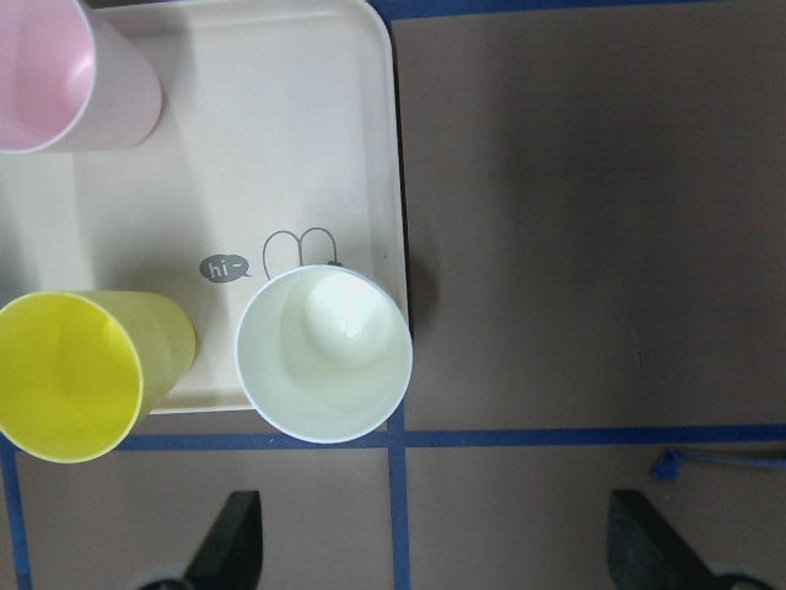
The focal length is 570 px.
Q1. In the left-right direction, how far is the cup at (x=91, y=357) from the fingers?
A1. 17.9 cm to the left, roughly.

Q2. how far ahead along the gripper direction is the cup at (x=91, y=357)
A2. 15.0 cm from the fingertips.

